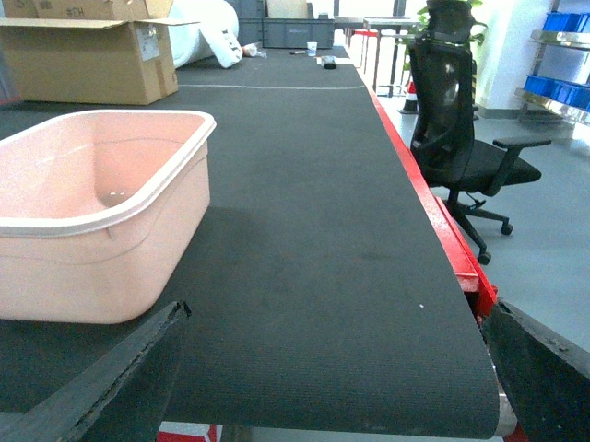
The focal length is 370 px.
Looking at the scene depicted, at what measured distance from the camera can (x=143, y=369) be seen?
80 millimetres

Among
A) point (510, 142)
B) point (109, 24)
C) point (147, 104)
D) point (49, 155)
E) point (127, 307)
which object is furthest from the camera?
point (510, 142)

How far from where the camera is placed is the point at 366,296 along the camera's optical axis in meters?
0.43

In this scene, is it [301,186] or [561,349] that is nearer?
[561,349]

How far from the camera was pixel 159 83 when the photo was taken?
127.4 centimetres

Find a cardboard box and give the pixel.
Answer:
[88, 55]

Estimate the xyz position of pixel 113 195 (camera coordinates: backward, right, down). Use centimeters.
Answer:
(-59.3, -30.0, -5.5)

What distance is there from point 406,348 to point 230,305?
0.19 metres

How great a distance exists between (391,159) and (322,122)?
31.3cm

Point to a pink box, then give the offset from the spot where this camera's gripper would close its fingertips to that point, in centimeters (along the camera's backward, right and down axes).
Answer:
(97,216), offset (-18.3, -16.5, -3.3)

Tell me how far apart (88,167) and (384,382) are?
522mm

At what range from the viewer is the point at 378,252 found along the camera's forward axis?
19.78 inches

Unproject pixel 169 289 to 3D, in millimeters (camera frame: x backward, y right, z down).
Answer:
(-435, -154, 71)

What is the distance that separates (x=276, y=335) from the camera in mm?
381

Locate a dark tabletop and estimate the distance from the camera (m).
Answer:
[304, 239], 0.530 m

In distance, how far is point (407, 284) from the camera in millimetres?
444

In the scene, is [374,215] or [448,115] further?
[448,115]

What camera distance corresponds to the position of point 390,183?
2.301 feet

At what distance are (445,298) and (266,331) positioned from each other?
0.679ft

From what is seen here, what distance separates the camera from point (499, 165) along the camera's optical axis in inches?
68.07

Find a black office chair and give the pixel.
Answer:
(456, 138)
